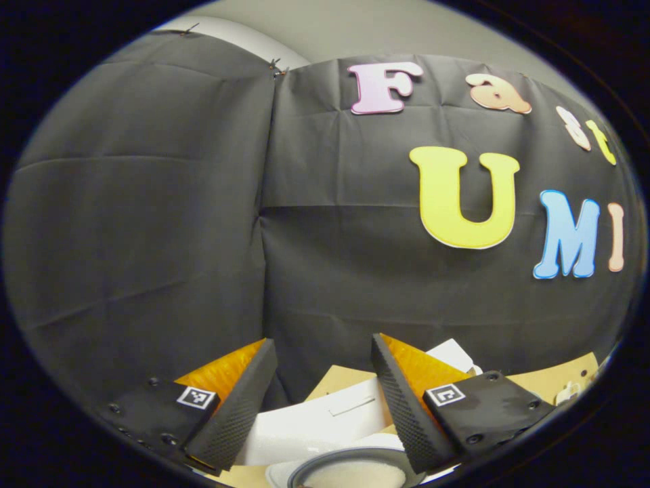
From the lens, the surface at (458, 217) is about 53.0 cm away.
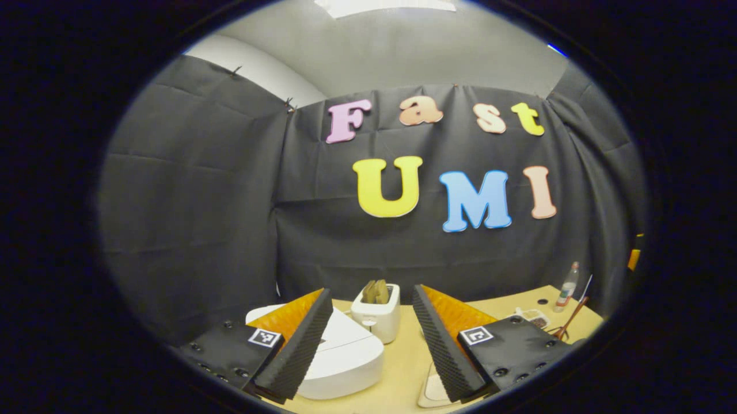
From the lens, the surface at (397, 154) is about 91.6 cm away.
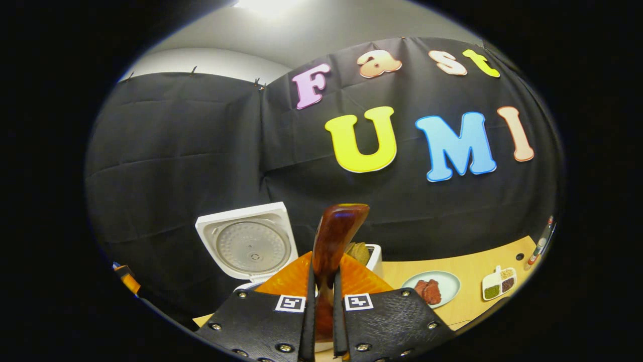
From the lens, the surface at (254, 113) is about 100.5 cm away.
